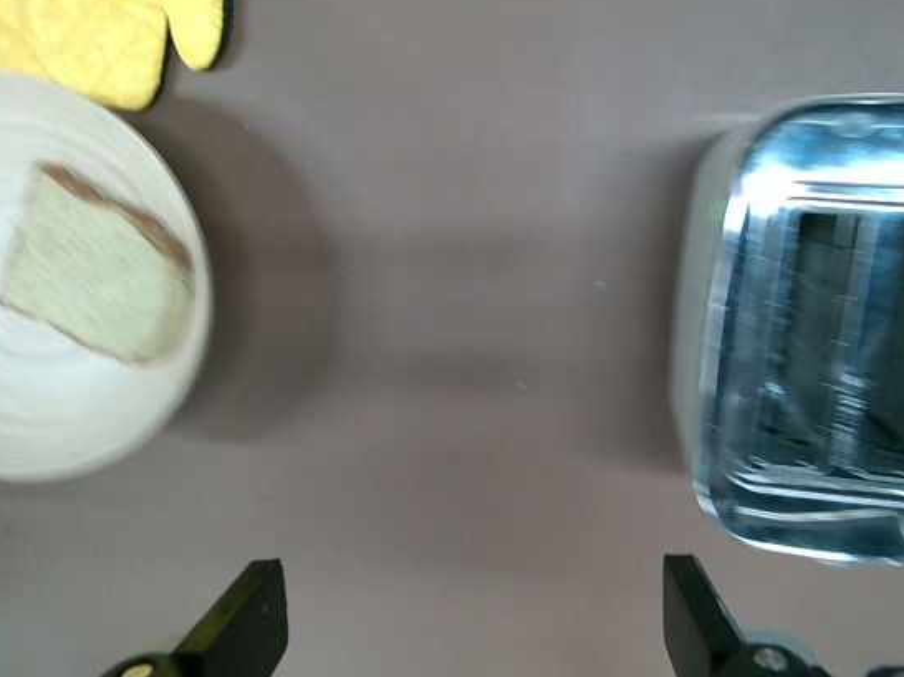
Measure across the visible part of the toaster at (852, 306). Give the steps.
True size ≈ 24.5 cm
Edges: (824, 561), (876, 95)
Size in pixels = √((876 − 824)² + (561 − 95)²) = 469 px
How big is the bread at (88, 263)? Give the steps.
True size ≈ 16.0 cm
Edges: (22, 230), (189, 314)
Size in pixels = √((189 − 22)² + (314 − 230)²) = 187 px
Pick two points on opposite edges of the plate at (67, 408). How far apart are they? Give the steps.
True size ≈ 29.9 cm
Edges: (97, 105), (97, 467)
Size in pixels = 467 − 105 = 362 px
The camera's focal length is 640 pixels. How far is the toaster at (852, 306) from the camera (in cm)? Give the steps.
Distance from the camera = focal length × true size ÷ size in pixels = 640 × 24.5 ÷ 469 = 33.4 cm
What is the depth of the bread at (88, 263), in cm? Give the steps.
Distance from the camera = focal length × true size ÷ size in pixels = 640 × 16.0 ÷ 187 = 54.8 cm
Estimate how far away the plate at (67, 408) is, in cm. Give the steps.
Distance from the camera = focal length × true size ÷ size in pixels = 640 × 29.9 ÷ 362 = 52.9 cm
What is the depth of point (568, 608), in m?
0.59
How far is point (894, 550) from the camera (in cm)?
34.6
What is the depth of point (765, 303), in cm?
33.3
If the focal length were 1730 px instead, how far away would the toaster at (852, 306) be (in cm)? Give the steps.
Distance from the camera = focal length × true size ÷ size in pixels = 1730 × 24.5 ÷ 469 = 90.4 cm
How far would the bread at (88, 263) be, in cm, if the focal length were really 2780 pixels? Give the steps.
Distance from the camera = focal length × true size ÷ size in pixels = 2780 × 16.0 ÷ 187 = 237.9 cm
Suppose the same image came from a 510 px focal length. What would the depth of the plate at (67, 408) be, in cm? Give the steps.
Distance from the camera = focal length × true size ÷ size in pixels = 510 × 29.9 ÷ 362 = 42.1 cm
